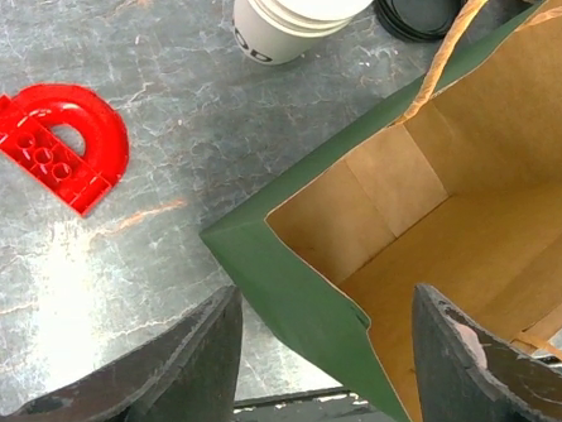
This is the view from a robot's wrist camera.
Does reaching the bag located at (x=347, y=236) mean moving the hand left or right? right
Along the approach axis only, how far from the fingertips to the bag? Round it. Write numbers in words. twenty-two centimetres
